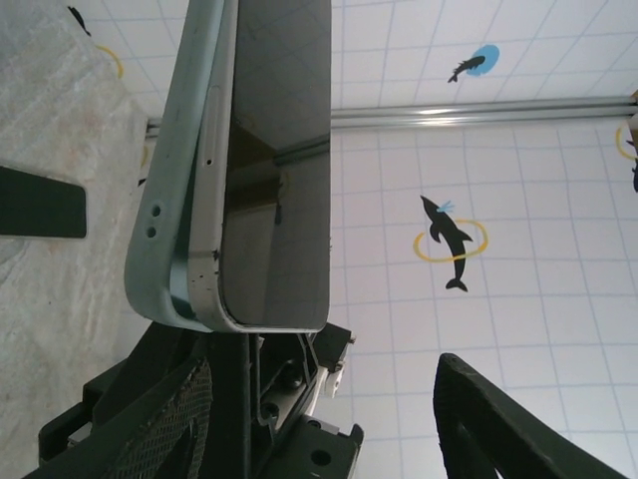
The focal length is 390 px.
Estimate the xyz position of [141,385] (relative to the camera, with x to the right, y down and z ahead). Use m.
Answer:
(-0.051, 0.041, 0.111)

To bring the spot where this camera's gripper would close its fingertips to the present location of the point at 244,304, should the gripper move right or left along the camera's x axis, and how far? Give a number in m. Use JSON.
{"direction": "left", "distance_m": 0.018}

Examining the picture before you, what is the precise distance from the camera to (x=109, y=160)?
597 millimetres

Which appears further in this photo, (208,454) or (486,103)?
(486,103)

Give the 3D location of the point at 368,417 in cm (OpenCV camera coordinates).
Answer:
(8.1, 28.3, 62.7)

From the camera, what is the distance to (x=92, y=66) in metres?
0.562

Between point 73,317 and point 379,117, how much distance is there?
0.613 meters

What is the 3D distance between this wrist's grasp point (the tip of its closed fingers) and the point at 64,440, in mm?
101

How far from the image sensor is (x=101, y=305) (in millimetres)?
566

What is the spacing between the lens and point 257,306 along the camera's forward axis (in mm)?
93

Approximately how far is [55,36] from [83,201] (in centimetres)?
20.7

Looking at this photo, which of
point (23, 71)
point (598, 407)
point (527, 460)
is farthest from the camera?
point (598, 407)

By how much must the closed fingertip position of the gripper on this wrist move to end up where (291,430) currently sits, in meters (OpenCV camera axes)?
(-0.011, 0.035, 0.044)

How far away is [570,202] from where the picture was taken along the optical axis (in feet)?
2.375

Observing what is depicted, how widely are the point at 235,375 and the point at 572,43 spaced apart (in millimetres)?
767

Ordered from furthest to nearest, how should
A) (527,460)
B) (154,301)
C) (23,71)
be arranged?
(23,71) > (154,301) > (527,460)

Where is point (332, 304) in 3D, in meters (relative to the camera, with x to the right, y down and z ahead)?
(0.025, 0.111, 0.686)

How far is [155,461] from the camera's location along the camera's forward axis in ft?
0.215

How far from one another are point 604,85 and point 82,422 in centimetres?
92.2

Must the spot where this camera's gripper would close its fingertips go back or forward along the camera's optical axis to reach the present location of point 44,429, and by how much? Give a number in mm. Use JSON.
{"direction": "forward", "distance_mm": 34}

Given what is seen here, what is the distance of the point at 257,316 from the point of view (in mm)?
92

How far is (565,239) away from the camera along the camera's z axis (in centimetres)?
70.3

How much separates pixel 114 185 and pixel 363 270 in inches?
17.13

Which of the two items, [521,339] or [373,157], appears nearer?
[521,339]

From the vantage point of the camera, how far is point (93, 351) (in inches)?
21.30

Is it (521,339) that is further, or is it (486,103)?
(486,103)

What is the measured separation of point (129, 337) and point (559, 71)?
0.877 m
